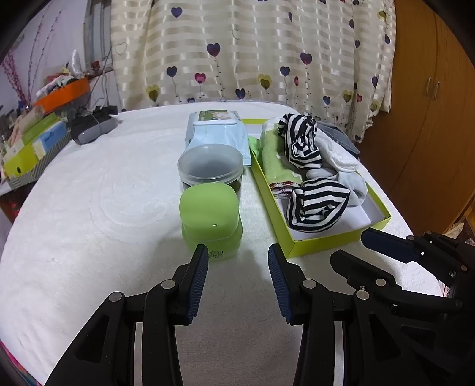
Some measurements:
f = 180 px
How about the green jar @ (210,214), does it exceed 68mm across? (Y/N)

N

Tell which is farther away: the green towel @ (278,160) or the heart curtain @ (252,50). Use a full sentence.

Of the green towel @ (278,160) and the heart curtain @ (252,50), the camera is farther from the heart curtain.

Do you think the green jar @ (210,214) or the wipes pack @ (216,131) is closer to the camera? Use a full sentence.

Comparing how far the green jar @ (210,214) and the wipes pack @ (216,131) are from the camera, the nearer is the green jar.

